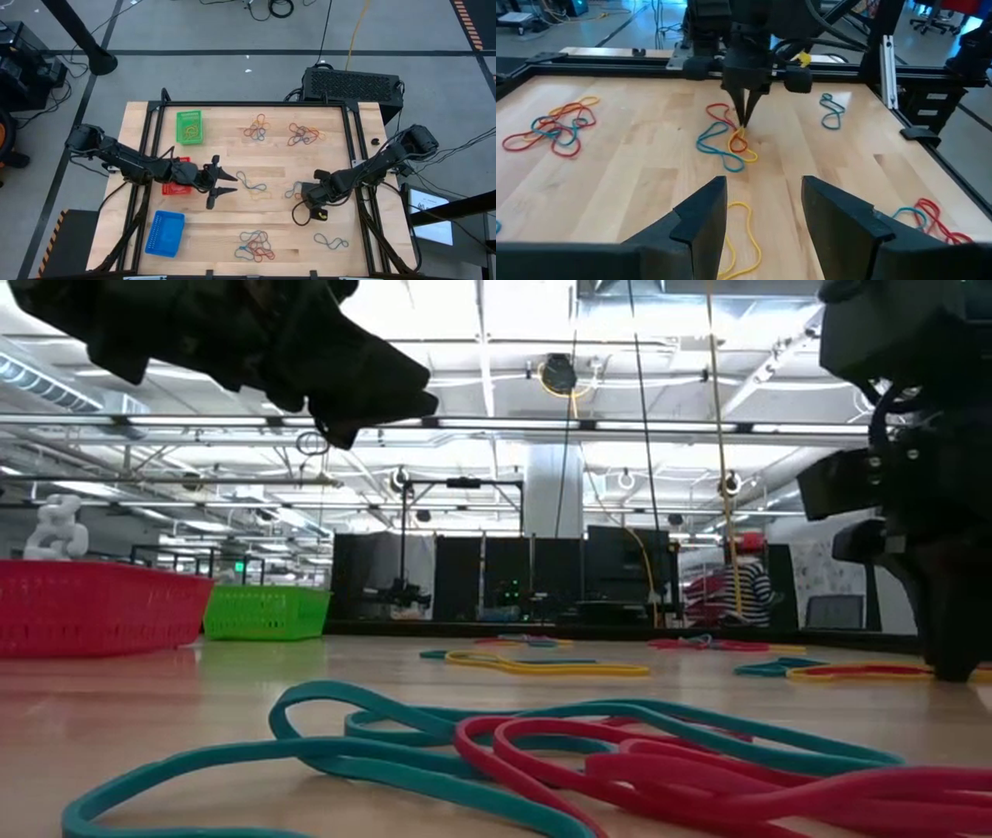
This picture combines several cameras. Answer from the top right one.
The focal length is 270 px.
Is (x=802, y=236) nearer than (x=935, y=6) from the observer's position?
Yes

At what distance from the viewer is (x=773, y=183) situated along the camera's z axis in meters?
0.341

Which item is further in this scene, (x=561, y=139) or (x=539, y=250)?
(x=561, y=139)

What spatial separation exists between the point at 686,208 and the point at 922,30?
15.652 feet

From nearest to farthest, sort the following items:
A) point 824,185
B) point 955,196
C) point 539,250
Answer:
point 539,250, point 824,185, point 955,196

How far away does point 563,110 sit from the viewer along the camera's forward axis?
1.485 feet

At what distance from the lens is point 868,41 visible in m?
0.564

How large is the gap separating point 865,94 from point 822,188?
20.88 inches

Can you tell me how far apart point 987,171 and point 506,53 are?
4.310 metres

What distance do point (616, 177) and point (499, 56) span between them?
137.45 inches

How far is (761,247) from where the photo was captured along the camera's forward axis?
265mm

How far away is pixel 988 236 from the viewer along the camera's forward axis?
0.952 feet

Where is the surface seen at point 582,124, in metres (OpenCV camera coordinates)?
(-0.261, -0.026, 0.424)

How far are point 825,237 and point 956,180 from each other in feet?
1.256

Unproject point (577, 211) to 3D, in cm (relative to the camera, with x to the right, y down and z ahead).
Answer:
(-18.5, 7.9, 28.8)

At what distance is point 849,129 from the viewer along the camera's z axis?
44.8 cm

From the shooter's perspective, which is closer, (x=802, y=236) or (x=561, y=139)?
(x=802, y=236)

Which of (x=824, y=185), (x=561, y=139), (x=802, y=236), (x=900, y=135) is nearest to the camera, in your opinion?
(x=824, y=185)

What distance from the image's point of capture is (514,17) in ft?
10.910

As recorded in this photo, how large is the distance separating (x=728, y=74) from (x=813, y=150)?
172mm

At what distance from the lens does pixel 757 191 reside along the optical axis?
1.074 feet

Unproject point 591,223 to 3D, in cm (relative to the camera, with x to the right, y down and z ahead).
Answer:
(-16.2, 8.9, 27.6)

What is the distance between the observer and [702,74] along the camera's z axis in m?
0.386
